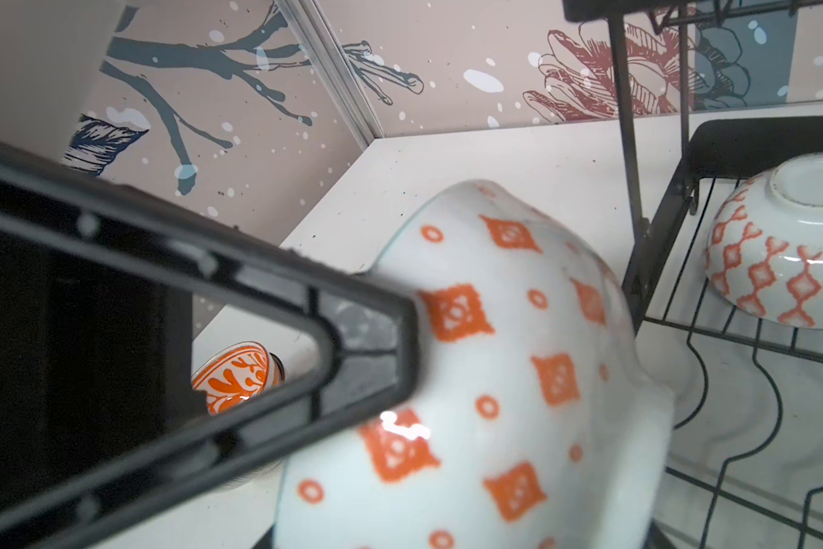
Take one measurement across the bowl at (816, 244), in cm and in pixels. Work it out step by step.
True size: about 9.6 cm
Edges: (815, 328), (819, 153)
Size in pixels = sqrt((819 - 815)^2 + (328 - 153)^2) = 175 px
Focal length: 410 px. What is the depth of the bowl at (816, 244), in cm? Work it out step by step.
Distance = focal length * true size / size in pixels = 410 * 9.6 / 175 = 22.5 cm
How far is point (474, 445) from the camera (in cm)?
6.7
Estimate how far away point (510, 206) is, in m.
0.091
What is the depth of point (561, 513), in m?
0.072
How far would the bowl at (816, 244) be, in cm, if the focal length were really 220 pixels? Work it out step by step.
Distance = focal length * true size / size in pixels = 220 * 9.6 / 175 = 12.1 cm
